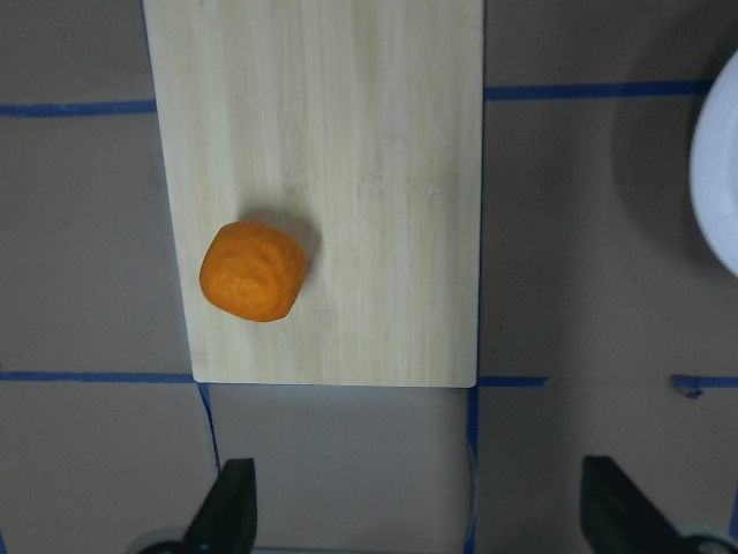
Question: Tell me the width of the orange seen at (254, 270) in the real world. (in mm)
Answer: 69 mm

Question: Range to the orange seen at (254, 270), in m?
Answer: 0.360 m

